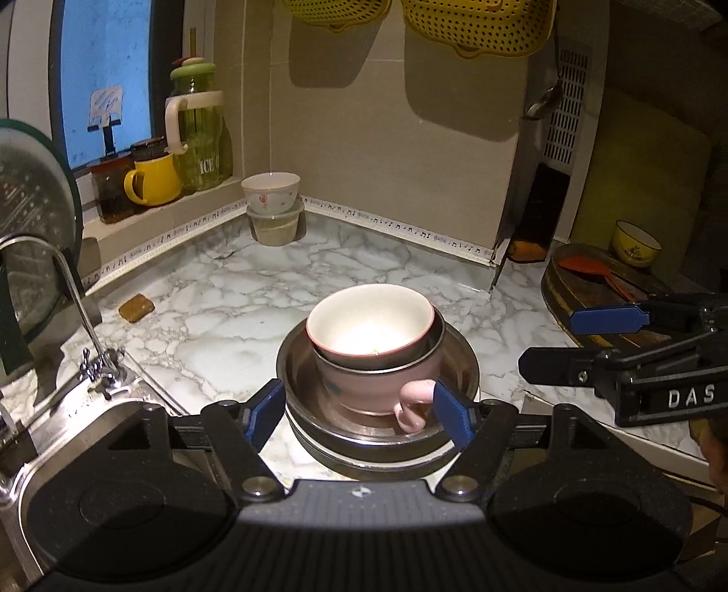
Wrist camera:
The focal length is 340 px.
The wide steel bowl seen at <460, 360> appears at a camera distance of 0.329 m.
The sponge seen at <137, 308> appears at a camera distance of 0.447 m.
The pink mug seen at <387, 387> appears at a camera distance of 0.265 m.
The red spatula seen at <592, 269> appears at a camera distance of 0.513 m.
